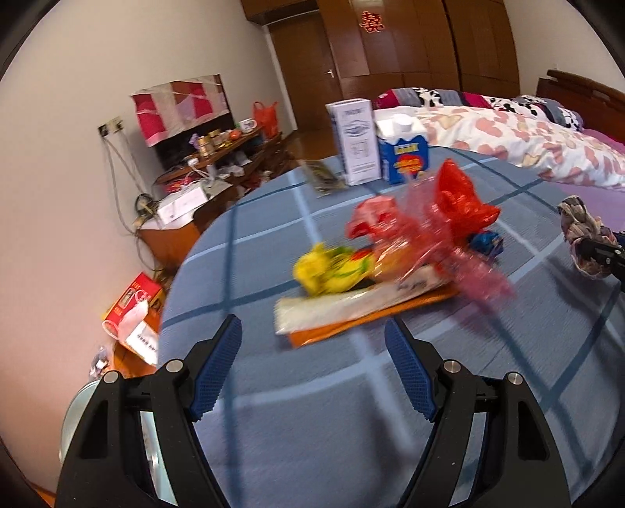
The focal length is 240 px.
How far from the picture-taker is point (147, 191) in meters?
1.191

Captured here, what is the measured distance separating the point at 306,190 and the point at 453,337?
0.307 metres

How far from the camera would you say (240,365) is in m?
0.171

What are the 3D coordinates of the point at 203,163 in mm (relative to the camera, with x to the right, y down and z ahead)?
(-603, -513, 1155)

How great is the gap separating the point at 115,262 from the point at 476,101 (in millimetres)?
2500

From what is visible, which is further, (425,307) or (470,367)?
(425,307)

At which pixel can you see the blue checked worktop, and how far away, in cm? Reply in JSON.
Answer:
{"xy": [273, 429], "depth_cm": 12.6}

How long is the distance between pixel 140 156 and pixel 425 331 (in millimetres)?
1625

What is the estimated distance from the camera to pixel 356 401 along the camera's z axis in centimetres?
13.6

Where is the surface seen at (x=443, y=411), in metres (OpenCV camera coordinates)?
(0.038, 0.045, 0.052)

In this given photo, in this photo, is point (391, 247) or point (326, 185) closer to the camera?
point (391, 247)

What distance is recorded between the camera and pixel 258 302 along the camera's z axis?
0.733ft

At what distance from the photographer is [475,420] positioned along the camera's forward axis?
0.098 m

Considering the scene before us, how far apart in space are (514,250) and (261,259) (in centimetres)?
28.3

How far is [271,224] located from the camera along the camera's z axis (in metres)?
0.325

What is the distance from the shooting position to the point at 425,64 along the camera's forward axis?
2.137 meters

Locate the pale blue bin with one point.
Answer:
(74, 414)

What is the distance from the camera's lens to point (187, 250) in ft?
3.821

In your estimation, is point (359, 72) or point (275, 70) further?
point (275, 70)
